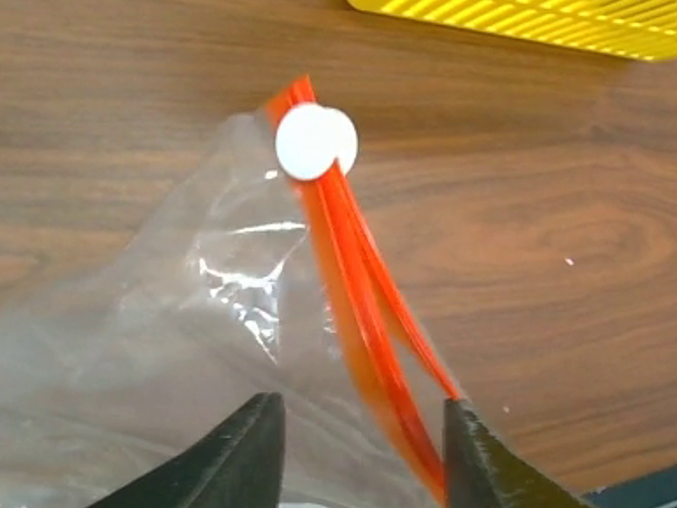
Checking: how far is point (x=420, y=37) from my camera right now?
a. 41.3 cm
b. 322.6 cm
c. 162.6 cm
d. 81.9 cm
a.
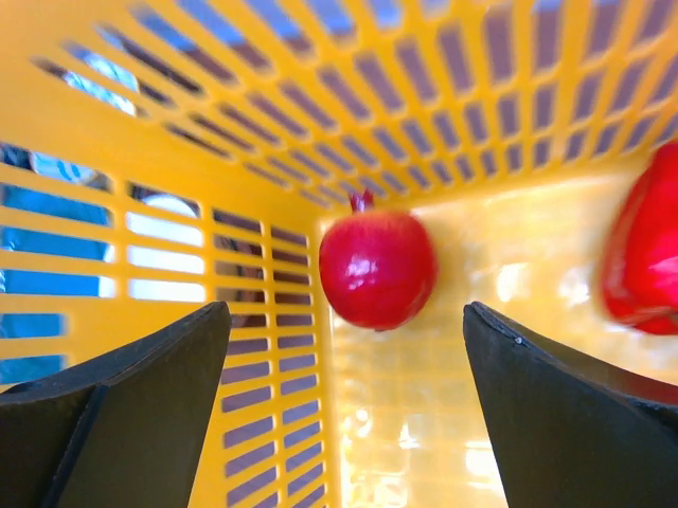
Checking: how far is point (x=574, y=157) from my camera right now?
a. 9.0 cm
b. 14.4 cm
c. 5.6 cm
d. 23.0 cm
d.
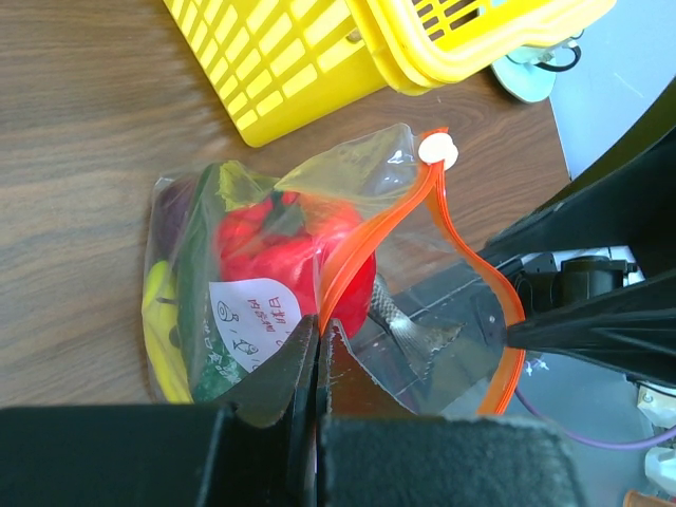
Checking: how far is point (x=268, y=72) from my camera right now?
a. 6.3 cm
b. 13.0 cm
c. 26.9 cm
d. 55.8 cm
c.
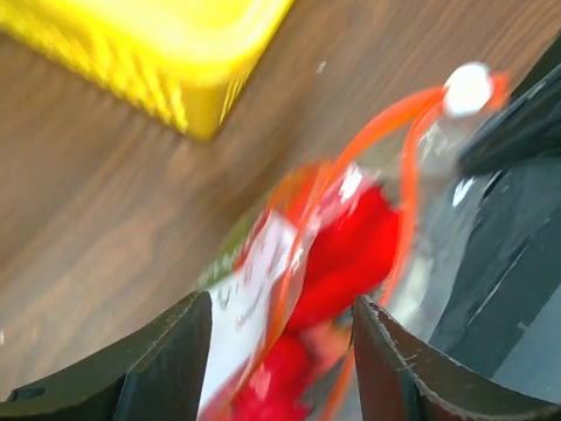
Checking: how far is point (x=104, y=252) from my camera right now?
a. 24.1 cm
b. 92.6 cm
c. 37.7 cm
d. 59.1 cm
c.
